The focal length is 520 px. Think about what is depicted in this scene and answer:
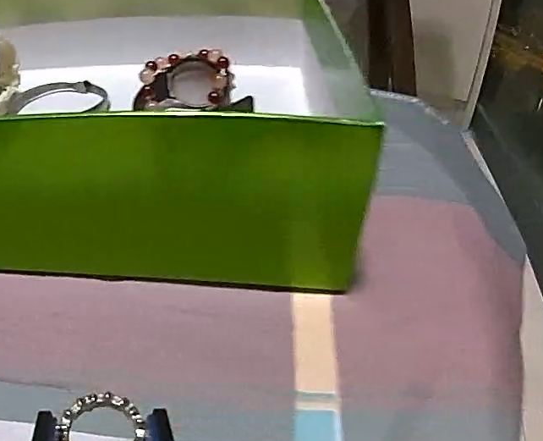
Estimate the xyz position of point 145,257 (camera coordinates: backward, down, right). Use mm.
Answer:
(-187, 14, -46)

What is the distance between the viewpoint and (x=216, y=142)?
0.510ft

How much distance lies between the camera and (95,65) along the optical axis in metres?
0.333

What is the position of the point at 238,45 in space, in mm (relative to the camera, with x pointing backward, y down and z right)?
(-332, -115, -16)

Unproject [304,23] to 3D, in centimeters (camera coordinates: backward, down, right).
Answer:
(-32.0, -12.5, 2.7)

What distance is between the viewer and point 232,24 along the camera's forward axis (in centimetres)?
32.5

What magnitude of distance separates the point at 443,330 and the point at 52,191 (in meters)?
0.152

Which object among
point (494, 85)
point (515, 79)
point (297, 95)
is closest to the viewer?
point (297, 95)

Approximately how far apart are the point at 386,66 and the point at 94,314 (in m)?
0.891

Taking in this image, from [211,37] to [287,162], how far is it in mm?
200

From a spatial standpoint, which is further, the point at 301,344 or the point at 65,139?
the point at 301,344

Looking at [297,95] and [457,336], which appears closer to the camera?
[457,336]

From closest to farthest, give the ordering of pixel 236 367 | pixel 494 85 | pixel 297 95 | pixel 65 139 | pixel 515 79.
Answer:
pixel 65 139, pixel 236 367, pixel 297 95, pixel 515 79, pixel 494 85

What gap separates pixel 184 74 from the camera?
0.930 ft

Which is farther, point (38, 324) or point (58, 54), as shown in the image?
point (58, 54)

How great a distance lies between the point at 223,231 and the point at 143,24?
20.4cm

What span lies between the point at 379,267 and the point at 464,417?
7.2 centimetres

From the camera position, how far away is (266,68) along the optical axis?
33.6cm

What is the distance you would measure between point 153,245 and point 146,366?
0.043 meters

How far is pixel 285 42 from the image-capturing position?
33.1 centimetres

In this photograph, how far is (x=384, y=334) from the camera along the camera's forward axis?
18.8 centimetres

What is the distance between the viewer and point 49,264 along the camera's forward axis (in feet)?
0.619

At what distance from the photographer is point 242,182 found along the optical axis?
0.543ft
